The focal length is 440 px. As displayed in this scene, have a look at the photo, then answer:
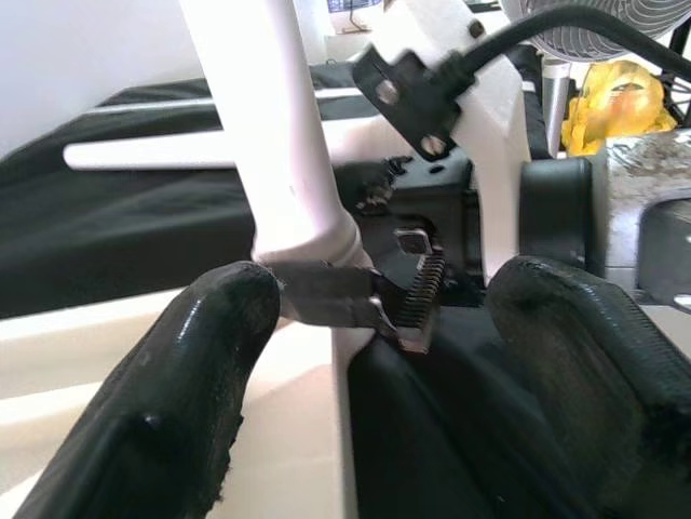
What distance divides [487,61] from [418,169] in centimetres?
4.7

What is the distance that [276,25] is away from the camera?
0.521ft

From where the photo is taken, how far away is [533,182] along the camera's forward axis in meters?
0.136

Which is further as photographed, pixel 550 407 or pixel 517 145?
pixel 517 145

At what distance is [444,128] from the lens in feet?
0.418

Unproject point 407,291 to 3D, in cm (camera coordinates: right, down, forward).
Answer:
(2.2, 1.1, 15.7)

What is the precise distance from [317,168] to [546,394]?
0.400 ft

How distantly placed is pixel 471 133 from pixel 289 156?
7.0cm

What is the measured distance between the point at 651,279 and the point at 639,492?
0.084 m

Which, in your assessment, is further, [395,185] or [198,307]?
[395,185]

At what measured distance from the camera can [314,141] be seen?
0.169 meters

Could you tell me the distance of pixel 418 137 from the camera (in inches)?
5.18

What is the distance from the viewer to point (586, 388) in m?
0.066

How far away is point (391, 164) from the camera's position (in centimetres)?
16.9

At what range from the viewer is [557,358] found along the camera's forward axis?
7.4 centimetres

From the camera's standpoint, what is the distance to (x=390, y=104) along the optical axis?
128mm

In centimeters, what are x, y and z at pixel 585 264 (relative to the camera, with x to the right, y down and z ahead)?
(7.4, 0.1, 13.4)

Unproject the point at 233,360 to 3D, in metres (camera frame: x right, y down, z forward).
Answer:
(-0.019, 0.017, 0.075)

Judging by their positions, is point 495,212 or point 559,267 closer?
point 559,267

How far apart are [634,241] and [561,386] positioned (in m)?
0.075

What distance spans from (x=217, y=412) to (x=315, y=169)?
122 millimetres

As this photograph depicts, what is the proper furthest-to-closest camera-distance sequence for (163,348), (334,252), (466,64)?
(334,252) > (466,64) > (163,348)

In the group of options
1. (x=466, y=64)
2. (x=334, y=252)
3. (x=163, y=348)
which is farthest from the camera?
(x=334, y=252)
